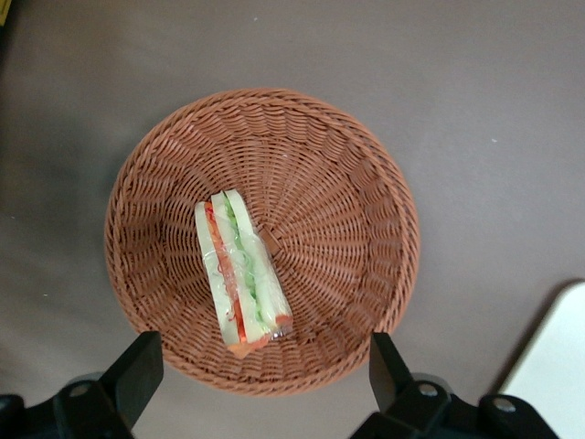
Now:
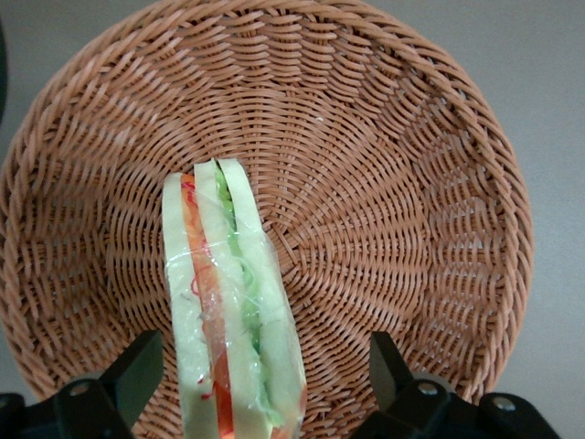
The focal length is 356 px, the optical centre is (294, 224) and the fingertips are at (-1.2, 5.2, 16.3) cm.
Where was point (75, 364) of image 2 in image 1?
[159, 320]
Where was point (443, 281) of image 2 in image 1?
[376, 248]
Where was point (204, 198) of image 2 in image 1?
[219, 218]
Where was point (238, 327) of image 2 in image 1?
[243, 286]
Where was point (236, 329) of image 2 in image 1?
[242, 287]
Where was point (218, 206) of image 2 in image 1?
[227, 221]
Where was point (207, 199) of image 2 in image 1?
[221, 218]
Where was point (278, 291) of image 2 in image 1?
[263, 266]
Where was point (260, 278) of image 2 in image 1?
[253, 260]
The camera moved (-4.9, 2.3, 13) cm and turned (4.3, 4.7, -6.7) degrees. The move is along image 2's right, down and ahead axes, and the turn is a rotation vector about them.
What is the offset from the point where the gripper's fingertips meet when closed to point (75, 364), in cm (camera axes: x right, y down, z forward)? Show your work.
Match in image 1: (159, 320)
Lens distortion: small
Without the rotation = (159, 320) rotated by (-4.3, -4.7, 6.7) degrees = (108, 334)
Shift in x = 108 - 75 = 33 px
Pixels from centre = 108 - 294 = -186 px
Depth = (focal length * move right - pixels from centre * move ahead) / shift = (356 * (-4.9) - (-186) * 13) / 33 = (-1744.4 - (-2418)) / 33 = 673.6 / 33 = 20.4 cm
Right of the camera ≈ -12.7 cm
Down from the camera ≈ 8.1 cm
Offset = (right, down, depth) - fingertips = (-12.7, 8.1, 20.4) - (-1.2, 5.2, 16.3) = (-11.5, 2.9, 4.1) cm
Between the fingers? no
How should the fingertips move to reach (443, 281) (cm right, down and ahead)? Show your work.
Match in image 1: (376, 248)
Lens distortion: small
Without the rotation = (376, 248) rotated by (-4.3, -4.7, 6.7) degrees = (342, 282)
Shift in x = 342 - 443 = -101 px
Pixels from centre = 342 - 294 = 48 px
Depth = (focal length * move right - pixels from centre * move ahead) / shift = (356 * (-4.9) - 48 * 13) / (-101) = (-1744.4 - 624) / (-101) = -2368.4 / (-101) = 23.4 cm
Right of the camera = (x - centre x) * depth / focal length = (443 - 294) * 23.4 / 356 = 9.8 cm
Down from the camera = (y - centre y) * depth / focal length = (281 - 224) * 23.4 / 356 = 3.7 cm
Offset = (right, down, depth) - fingertips = (9.8, 3.7, 23.4) - (-1.2, 5.2, 16.3) = (11.0, -1.5, 7.1) cm
Between the fingers? no
